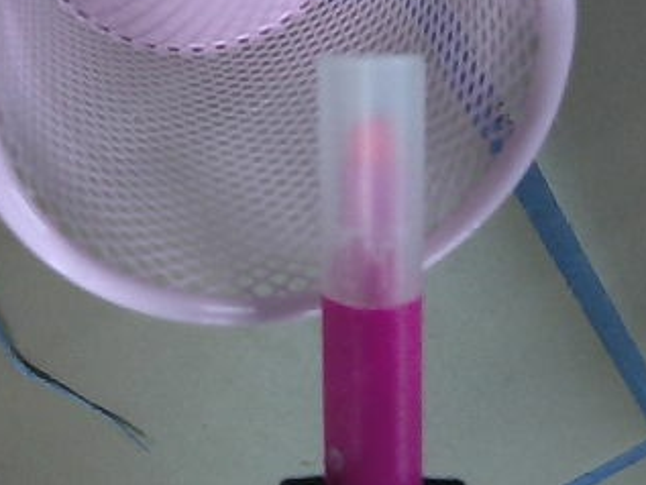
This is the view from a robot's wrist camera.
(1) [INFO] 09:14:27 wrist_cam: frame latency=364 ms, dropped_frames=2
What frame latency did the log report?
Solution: 364 ms
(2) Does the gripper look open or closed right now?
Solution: Closed around something, it seems
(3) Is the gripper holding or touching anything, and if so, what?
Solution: A magenta pen-like tube with a translucent cap
(4) Going by depth from the camera, is the pink cup near (113, 166) the nearer one relative to the pink pen near (375, 357)?
Solution: No.
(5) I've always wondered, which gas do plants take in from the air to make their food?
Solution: Carbon dioxide
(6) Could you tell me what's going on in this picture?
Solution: A magenta pen-like tube with a cloudy, see-through cap stands out in front, with small black parts at its base. Behind it is a pale pink mesh container on a plain greyish surface. Blue strips or straps run along the right side, and a thin, frayed-looking blue strand lies on the left.
